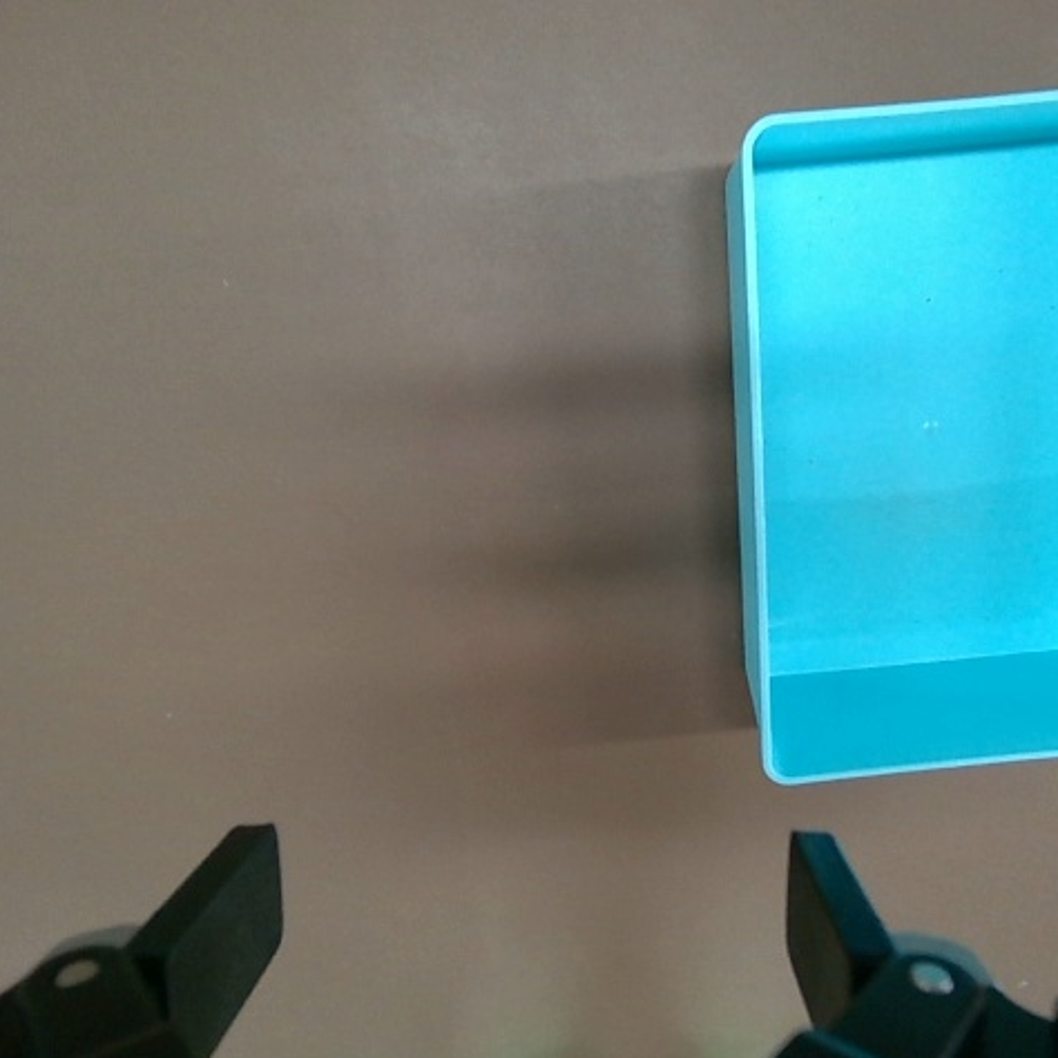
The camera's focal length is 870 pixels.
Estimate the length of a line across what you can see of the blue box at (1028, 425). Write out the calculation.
Physical span ~ 32.3 cm
Edges: (1015, 97), (1042, 754)
Apparent span = sqrt((1042 - 1015)**2 + (754 - 97)**2) = 658 px
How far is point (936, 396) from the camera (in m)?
0.491
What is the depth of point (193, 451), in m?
0.490
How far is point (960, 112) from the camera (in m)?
0.378
